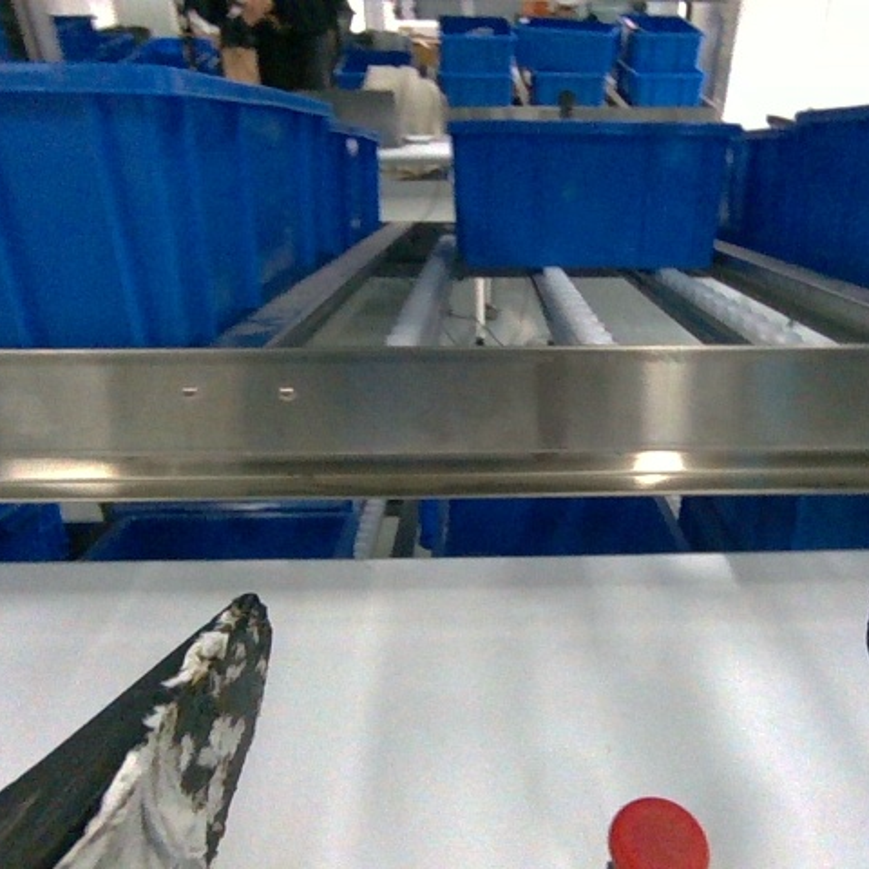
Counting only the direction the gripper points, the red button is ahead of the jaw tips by 7.2 cm.
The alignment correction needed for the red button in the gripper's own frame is 4.0 cm right and 17.0 cm down.
